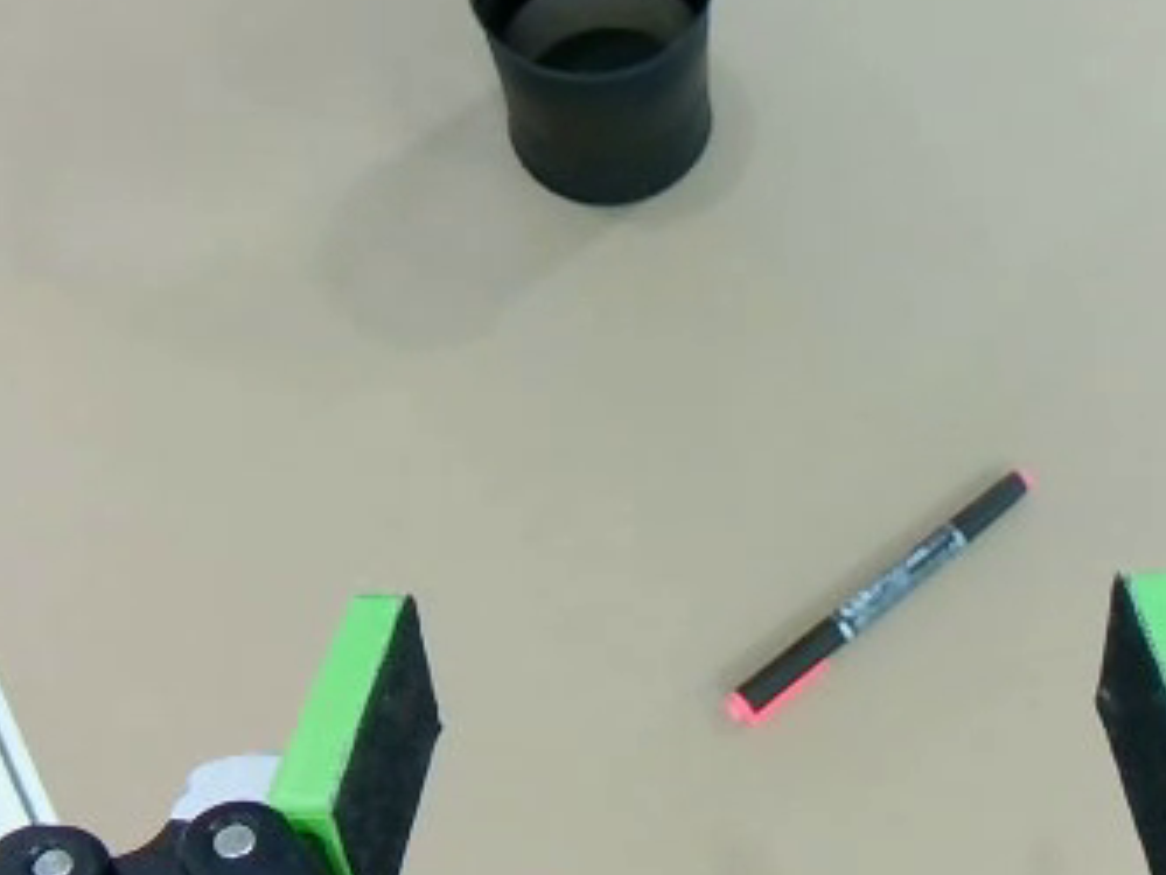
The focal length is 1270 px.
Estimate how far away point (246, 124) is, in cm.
50.2
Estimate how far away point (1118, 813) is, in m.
0.41
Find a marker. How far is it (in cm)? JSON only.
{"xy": [884, 593], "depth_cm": 42.8}
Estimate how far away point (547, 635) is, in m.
0.43
